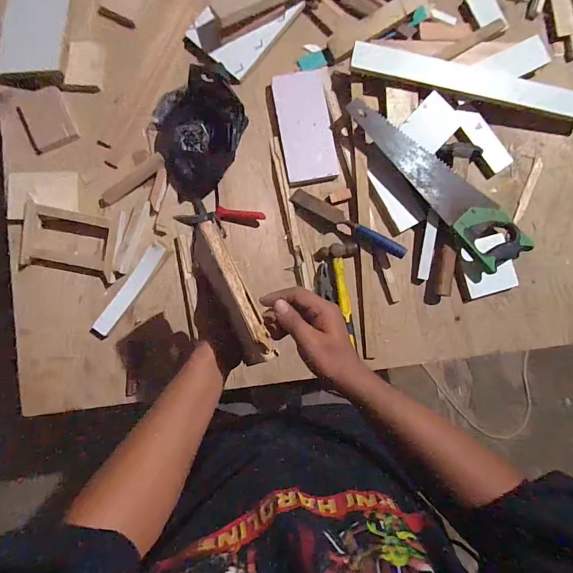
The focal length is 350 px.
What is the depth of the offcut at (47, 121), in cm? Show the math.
Opposite edges: (33, 91), (58, 148)
True size ≈ 12.0 cm
Size in the image = √((58 − 33)² + (148 − 91)²) = 62 px
Distance from the camera = focal length × true size ÷ size in the image = 350 × 12.0 ÷ 62 = 67.7 cm
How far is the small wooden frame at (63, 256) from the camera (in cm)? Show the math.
Opposite edges: (22, 229), (117, 247)
True size ≈ 18.3 cm
Size in the image = √((117 − 22)² + (247 − 229)²) = 97 px
Distance from the camera = focal length × true size ÷ size in the image = 350 × 18.3 ÷ 97 = 66.0 cm
